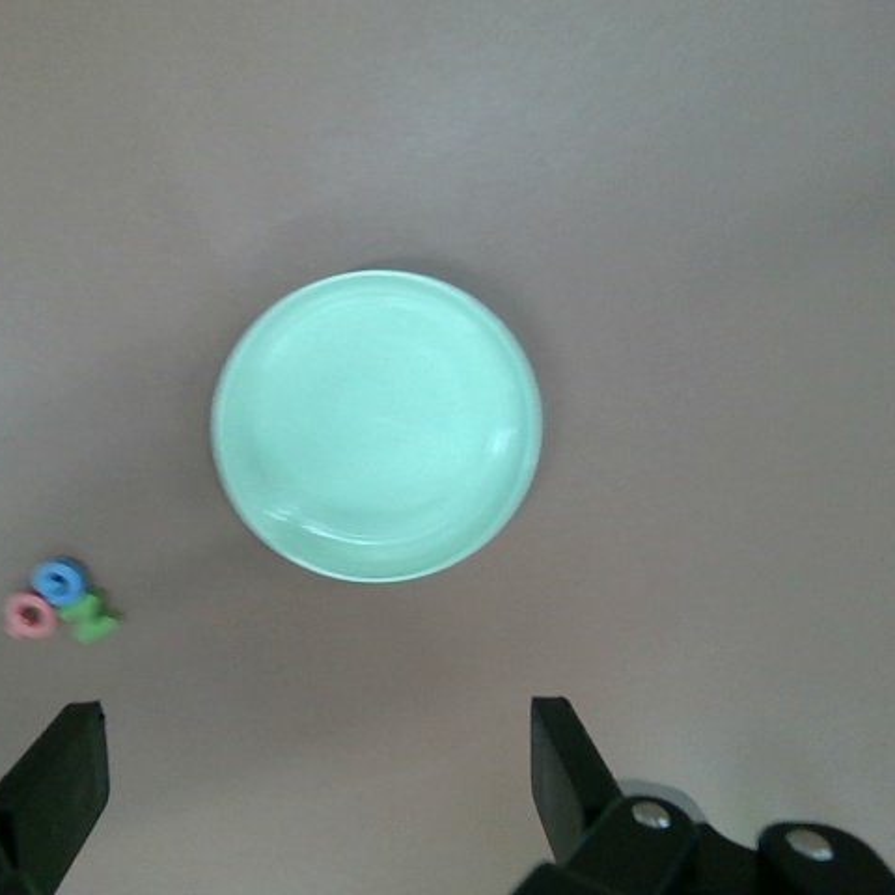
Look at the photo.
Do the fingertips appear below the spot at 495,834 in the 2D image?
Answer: No
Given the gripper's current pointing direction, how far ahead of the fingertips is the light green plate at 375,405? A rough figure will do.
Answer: ~12 inches
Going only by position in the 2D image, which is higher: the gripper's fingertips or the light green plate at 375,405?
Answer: The light green plate at 375,405
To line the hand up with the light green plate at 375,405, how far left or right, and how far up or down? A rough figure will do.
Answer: Right by 1 inch / up by 2 inches
